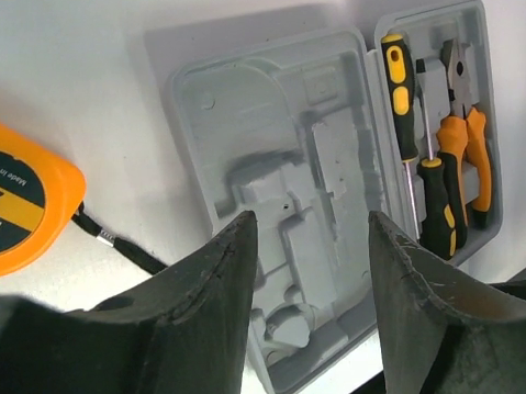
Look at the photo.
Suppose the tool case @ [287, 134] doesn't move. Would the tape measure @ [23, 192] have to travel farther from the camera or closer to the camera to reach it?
Farther.
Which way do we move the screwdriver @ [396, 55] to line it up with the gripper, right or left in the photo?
Left.
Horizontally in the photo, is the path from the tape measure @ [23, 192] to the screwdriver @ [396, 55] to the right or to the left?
Right.
